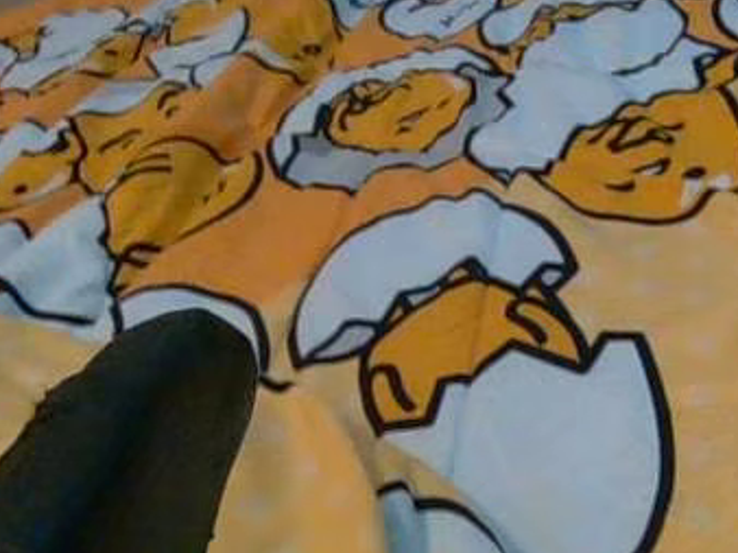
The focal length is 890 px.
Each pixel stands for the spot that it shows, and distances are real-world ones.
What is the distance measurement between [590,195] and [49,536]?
41.4 centimetres

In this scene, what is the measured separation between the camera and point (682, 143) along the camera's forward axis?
0.47 meters

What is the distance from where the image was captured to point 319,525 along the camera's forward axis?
271 millimetres

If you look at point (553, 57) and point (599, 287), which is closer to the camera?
point (599, 287)

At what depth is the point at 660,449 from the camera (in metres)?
0.31

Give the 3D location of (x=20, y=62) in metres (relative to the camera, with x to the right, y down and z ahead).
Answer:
(-0.363, -0.223, 0.973)

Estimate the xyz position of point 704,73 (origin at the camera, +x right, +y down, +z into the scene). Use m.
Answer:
(0.200, -0.122, 0.518)

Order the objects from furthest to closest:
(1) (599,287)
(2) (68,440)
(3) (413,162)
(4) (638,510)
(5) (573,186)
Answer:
(3) (413,162)
(5) (573,186)
(1) (599,287)
(4) (638,510)
(2) (68,440)

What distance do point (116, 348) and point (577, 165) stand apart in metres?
0.42

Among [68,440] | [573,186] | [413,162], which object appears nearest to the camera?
[68,440]

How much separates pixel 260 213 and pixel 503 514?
28.1cm

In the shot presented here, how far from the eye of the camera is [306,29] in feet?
2.51

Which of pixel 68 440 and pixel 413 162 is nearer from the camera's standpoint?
pixel 68 440

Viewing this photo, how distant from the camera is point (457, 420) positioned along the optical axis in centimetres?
35.4

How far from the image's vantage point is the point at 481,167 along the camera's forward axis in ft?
1.66

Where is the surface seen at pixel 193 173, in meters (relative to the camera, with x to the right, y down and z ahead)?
(-0.113, -0.066, 0.590)

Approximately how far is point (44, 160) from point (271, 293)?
0.32m

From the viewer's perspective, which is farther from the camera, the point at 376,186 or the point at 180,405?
the point at 376,186

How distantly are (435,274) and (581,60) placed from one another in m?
0.23

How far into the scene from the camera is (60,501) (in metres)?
0.07

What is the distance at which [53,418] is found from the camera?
0.249 feet

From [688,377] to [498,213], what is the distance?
6.08 inches

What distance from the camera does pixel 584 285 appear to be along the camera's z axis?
1.300ft
